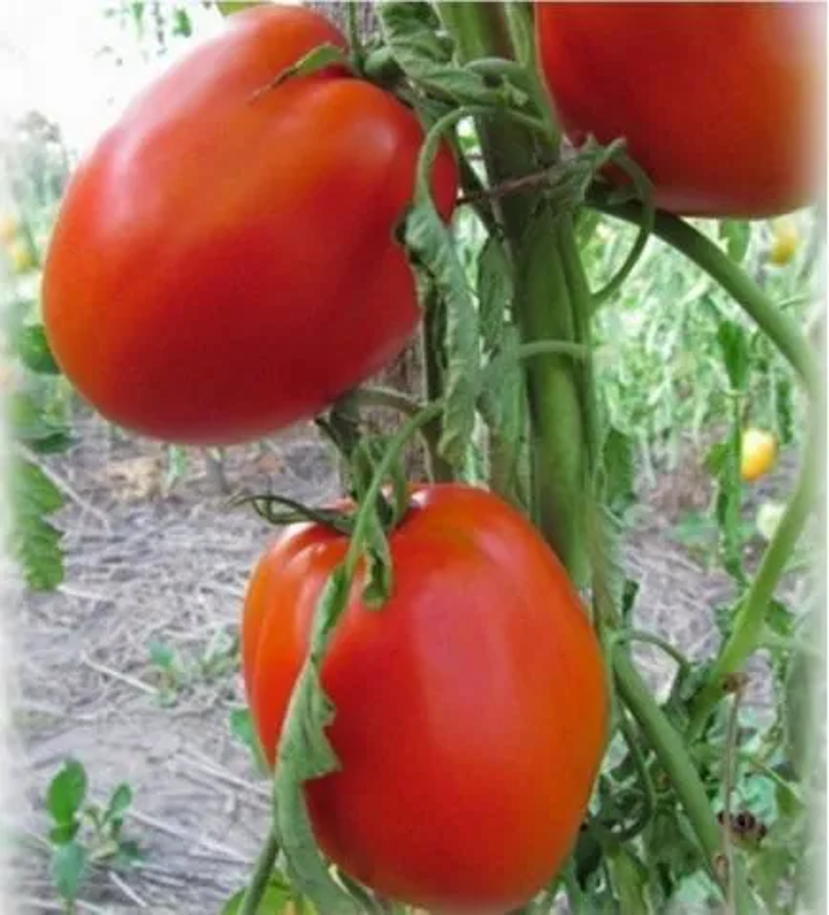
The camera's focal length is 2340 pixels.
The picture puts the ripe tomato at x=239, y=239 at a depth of 50.4 cm.
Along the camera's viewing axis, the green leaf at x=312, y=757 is 48.5 cm out.
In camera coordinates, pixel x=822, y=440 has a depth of 55.5 cm.
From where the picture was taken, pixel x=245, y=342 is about 50.9 cm away.
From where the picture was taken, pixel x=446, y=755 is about 49.8 cm away.
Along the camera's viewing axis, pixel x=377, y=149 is 50.5 cm out.
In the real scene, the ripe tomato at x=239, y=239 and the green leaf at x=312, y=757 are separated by 11.2 cm, point to point.
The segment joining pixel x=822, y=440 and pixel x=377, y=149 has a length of 13.2 cm.
